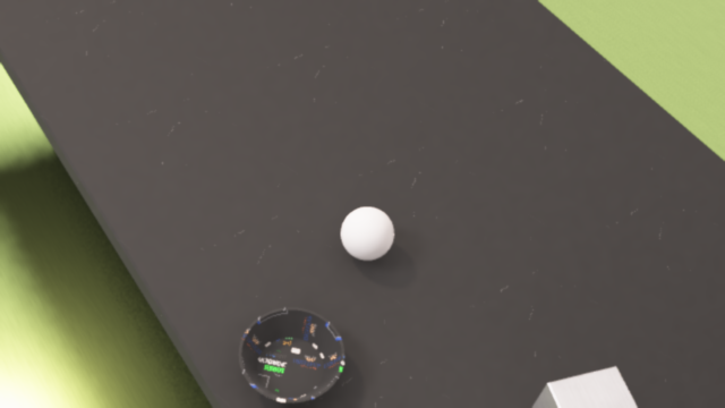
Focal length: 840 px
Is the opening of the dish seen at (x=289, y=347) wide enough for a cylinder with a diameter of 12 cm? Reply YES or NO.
NO
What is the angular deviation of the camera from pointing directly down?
39 degrees
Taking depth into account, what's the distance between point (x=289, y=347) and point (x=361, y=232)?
10 cm
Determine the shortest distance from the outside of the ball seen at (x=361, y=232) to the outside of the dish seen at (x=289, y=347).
7 cm
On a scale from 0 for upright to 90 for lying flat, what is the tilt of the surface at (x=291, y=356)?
90 degrees
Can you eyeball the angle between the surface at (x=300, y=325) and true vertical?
30 degrees
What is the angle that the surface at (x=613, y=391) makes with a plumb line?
90 degrees
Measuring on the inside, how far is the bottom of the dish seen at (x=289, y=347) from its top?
2 cm
